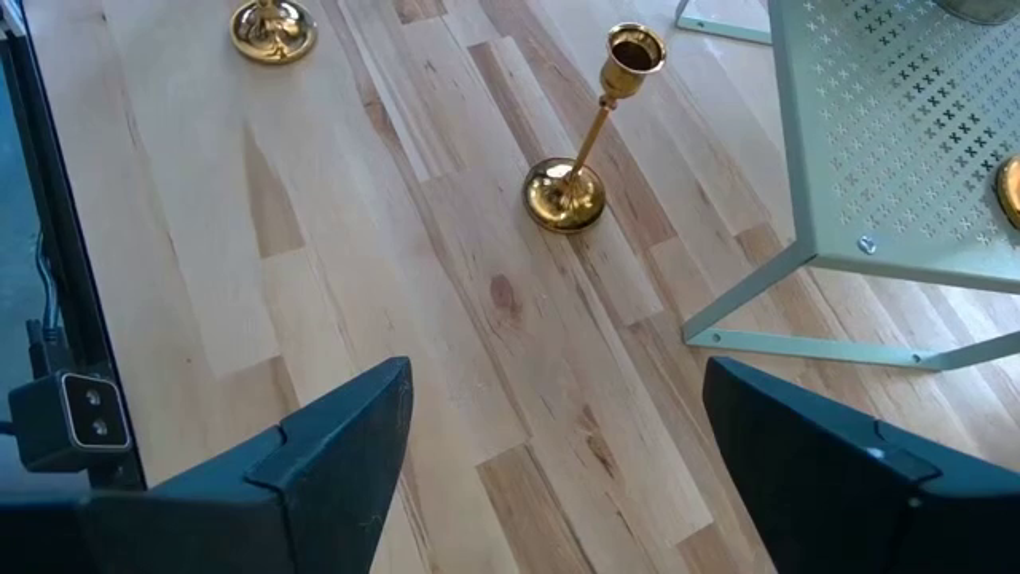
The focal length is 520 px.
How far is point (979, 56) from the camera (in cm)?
31.7
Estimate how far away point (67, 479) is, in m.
0.297
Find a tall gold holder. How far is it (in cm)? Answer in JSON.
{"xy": [284, 42], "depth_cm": 41.8}
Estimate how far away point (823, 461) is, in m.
0.072
